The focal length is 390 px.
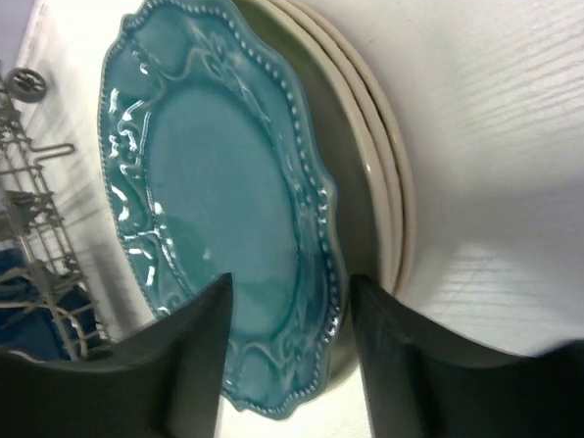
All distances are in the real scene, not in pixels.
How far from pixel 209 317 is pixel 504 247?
112 mm

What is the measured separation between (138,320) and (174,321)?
393 millimetres

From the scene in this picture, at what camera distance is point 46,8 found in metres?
0.376

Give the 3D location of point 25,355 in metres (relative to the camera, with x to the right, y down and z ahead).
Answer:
(-0.262, 0.134, 0.377)

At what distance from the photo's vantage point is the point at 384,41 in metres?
0.154

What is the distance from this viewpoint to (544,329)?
0.143 meters

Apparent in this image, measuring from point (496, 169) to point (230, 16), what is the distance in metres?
0.108

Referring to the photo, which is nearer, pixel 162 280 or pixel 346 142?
pixel 346 142

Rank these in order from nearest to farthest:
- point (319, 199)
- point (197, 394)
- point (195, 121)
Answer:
point (197, 394), point (319, 199), point (195, 121)

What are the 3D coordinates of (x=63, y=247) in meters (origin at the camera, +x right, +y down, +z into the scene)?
(-0.267, 0.033, 0.450)

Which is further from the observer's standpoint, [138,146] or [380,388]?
[138,146]

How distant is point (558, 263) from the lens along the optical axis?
5.24 inches

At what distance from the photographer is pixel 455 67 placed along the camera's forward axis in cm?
13.9

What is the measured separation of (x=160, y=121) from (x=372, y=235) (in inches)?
5.39

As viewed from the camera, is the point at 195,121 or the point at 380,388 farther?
the point at 195,121

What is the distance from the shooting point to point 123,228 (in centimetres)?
25.8

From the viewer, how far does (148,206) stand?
24.5cm

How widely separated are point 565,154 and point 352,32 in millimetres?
95

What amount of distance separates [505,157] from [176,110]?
14.9cm

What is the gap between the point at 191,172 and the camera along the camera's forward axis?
20.0cm

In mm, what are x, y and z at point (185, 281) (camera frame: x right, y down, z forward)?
(-66, 39, 239)

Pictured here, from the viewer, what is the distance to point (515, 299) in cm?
14.7

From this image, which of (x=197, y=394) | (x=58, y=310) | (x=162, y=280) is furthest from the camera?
(x=58, y=310)
